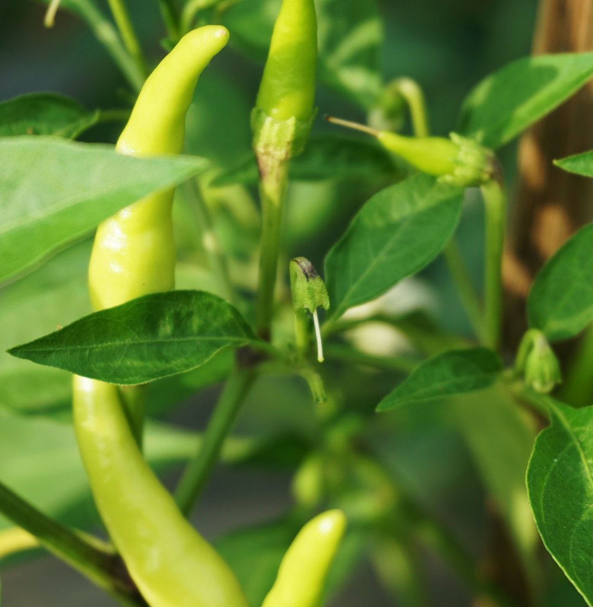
The width across the small green bud at pixel (307, 300) works out to 0.6 cm.
Of the two objects, the small green bud at pixel (307, 300) and the pointed green leaf at pixel (143, 338), the larger is the pointed green leaf.
In the real world, the longest dimension of the pepper stem at pixel (269, 239) is about 3.0 cm.
The actual distance between the green chili pepper at pixel (149, 217) and the pointed green leaf at pixel (143, 338) is close to 2.1 cm.
